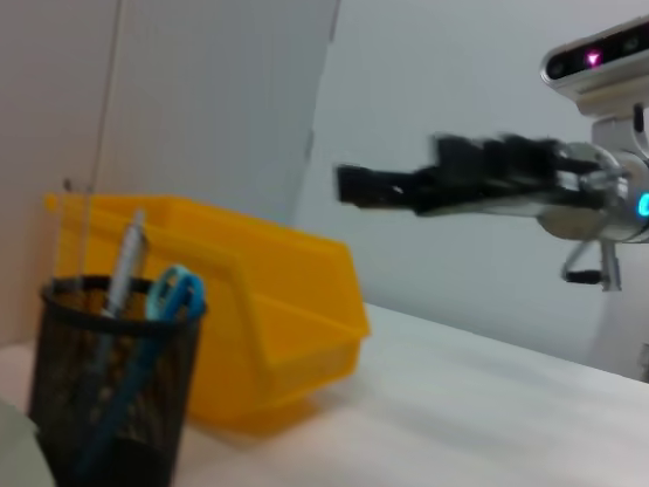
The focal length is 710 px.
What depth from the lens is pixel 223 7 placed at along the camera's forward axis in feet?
2.275

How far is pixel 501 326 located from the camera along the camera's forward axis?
0.870 m

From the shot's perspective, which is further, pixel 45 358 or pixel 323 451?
pixel 323 451

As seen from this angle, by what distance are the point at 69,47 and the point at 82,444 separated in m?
0.317

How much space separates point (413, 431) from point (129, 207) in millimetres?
287

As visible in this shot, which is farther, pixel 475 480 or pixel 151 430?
pixel 475 480

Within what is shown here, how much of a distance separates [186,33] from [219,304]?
30.8 cm

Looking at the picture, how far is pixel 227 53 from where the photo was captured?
71.6 centimetres

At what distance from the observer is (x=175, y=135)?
26.33 inches

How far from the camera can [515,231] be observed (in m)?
0.856

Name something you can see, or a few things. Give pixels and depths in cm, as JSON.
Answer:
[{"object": "light blue scissors", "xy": [172, 294], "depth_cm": 37.2}, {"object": "slim silver-grey pen", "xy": [123, 269], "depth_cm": 38.2}]

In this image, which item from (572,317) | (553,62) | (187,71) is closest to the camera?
(553,62)

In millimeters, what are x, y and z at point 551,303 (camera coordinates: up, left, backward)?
(-71, -267, -848)

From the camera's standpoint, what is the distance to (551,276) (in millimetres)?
846

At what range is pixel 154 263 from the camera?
0.476 m

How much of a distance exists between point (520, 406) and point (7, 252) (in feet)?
1.438

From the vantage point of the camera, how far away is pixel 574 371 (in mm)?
767

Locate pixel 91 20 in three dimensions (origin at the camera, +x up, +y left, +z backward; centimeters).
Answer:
(16.8, 17.6, -54.0)
